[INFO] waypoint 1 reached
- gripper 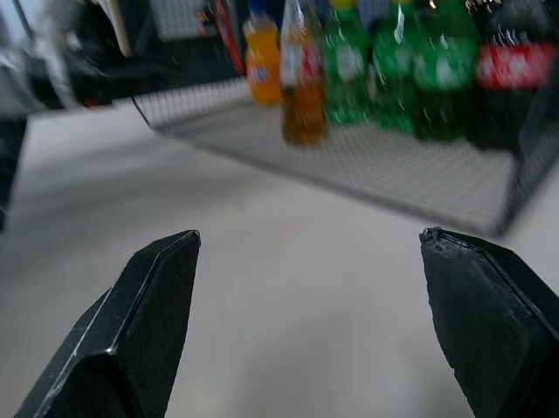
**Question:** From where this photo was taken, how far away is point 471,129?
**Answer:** 13.8 inches

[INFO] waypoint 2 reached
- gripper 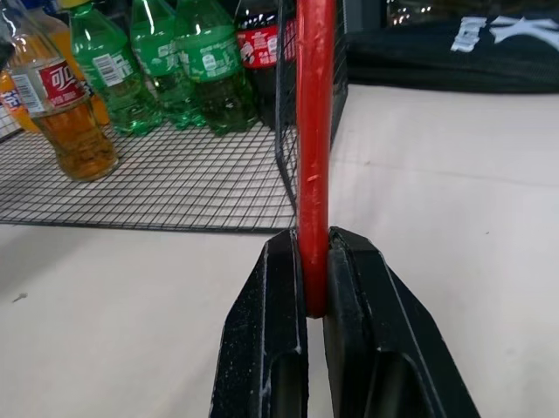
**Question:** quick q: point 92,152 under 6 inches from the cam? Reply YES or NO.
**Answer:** NO

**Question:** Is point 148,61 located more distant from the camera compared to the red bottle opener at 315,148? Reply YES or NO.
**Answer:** YES

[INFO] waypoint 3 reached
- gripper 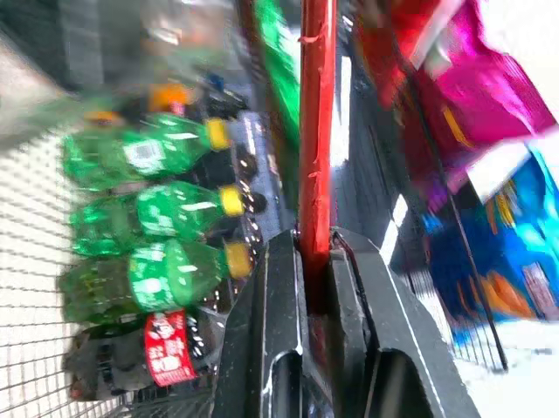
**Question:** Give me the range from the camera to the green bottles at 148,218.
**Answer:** 11.8 inches

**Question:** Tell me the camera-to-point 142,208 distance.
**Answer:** 11.9 inches

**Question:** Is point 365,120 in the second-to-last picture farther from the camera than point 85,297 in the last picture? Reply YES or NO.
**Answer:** YES

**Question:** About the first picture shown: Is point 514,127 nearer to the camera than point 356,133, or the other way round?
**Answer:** point 514,127

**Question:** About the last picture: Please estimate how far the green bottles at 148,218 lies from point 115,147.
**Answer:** 2.9 inches

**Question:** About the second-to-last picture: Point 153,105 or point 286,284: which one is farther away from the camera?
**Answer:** point 153,105

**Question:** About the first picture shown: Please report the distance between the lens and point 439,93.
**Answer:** 13.2 inches

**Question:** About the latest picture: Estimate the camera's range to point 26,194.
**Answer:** 10.1 inches

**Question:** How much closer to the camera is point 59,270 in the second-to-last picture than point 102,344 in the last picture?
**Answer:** 1.5 inches

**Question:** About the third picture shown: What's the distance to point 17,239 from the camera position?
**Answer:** 9.4 inches

